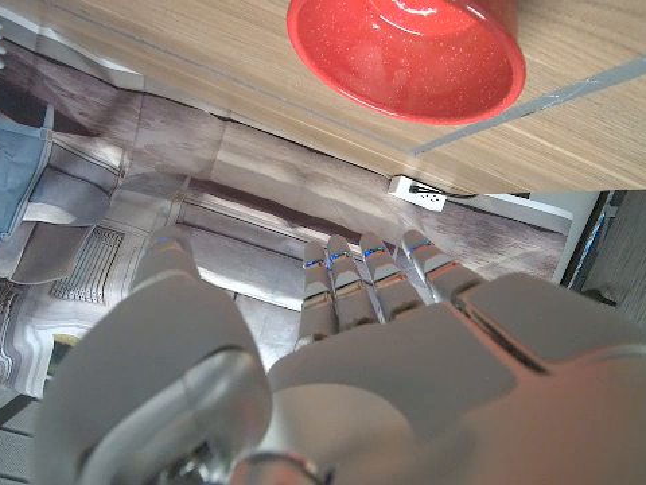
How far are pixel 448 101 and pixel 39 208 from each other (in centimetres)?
95.6

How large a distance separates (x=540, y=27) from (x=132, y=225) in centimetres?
82.6

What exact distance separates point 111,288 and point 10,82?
1.552ft

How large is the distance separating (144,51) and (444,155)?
598 mm

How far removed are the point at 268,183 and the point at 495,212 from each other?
2.062 ft

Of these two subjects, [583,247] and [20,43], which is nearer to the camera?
[20,43]

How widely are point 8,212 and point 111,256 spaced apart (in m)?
0.270

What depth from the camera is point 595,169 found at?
397mm

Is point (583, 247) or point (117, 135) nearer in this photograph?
point (117, 135)

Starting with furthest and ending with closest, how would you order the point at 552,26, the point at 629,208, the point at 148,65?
1. the point at 629,208
2. the point at 148,65
3. the point at 552,26

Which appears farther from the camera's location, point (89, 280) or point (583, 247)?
point (583, 247)

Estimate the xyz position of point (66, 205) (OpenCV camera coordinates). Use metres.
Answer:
(-0.678, -0.089, 0.754)

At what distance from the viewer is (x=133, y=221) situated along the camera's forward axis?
74.0 centimetres

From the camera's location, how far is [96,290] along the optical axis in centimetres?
70.2

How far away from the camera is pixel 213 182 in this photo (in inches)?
30.03

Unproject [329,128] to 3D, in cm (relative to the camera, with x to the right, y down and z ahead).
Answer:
(1.0, -21.4, 62.6)

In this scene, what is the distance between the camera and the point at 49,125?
69.8 cm

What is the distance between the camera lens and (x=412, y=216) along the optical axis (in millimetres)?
870

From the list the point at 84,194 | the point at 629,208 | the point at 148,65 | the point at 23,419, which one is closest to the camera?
the point at 148,65

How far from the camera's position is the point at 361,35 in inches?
10.31

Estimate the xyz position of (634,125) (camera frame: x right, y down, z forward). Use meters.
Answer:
(0.277, -0.095, 0.288)

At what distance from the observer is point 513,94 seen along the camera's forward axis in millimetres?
201

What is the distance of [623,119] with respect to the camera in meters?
0.284
